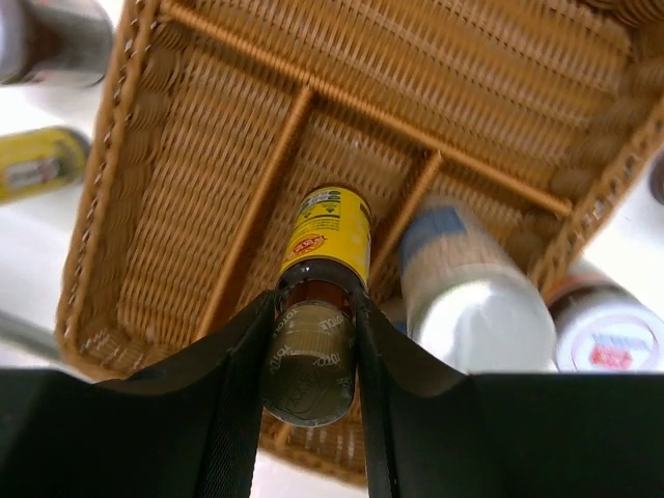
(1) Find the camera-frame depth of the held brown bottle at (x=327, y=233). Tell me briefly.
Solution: Roughly 182mm from the viewpoint.
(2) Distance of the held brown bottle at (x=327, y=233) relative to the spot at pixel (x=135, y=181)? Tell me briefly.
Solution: It comes to 176mm.
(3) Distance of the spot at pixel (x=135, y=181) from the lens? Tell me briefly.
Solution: 285mm, roughly.
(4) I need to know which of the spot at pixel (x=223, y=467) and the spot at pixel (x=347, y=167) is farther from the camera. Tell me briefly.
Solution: Probably the spot at pixel (x=347, y=167).
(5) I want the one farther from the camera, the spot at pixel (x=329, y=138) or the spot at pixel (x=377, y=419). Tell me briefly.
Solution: The spot at pixel (x=329, y=138), it's more distant.
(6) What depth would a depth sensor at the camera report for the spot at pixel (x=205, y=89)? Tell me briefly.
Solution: The spot at pixel (x=205, y=89) sits about 280mm away.
